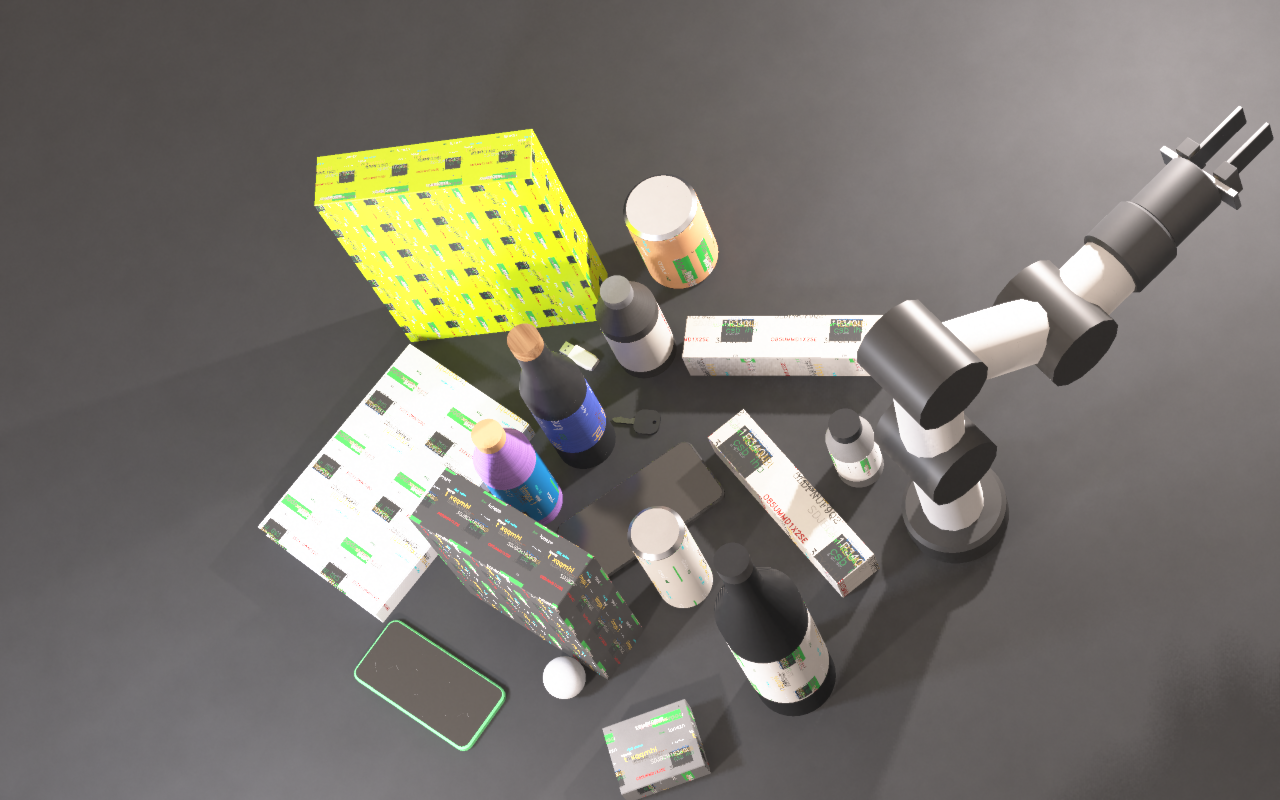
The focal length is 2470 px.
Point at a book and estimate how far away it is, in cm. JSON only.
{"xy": [384, 481], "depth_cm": 244.0}
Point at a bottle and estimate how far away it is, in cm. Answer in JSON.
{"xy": [561, 400], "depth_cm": 229.4}
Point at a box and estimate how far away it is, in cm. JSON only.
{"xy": [775, 345], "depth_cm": 238.4}
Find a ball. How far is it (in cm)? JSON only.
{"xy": [564, 677], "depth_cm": 229.3}
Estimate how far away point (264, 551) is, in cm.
246.6
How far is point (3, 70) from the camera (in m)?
2.80
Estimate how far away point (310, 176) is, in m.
2.64
